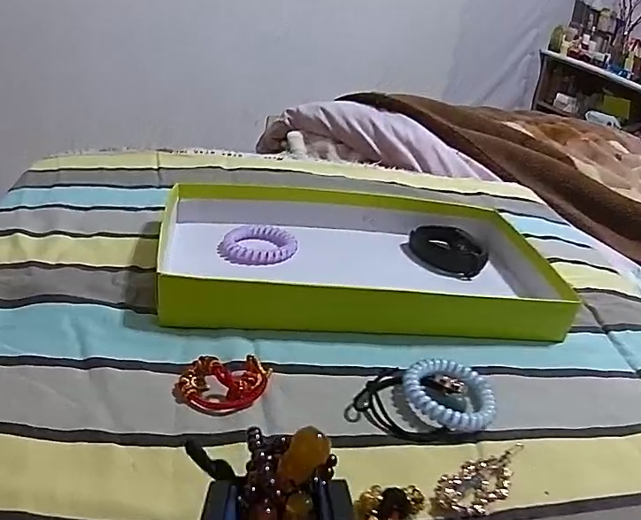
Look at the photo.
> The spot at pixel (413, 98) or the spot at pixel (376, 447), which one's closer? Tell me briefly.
The spot at pixel (376, 447), it seems.
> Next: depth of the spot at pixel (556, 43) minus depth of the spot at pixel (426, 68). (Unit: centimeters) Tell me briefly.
By about 40.0 centimeters.
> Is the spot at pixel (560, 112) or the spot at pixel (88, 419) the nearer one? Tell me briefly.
The spot at pixel (88, 419).
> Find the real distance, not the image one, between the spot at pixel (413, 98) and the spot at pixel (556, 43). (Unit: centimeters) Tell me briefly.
They're about 188.7 centimeters apart.
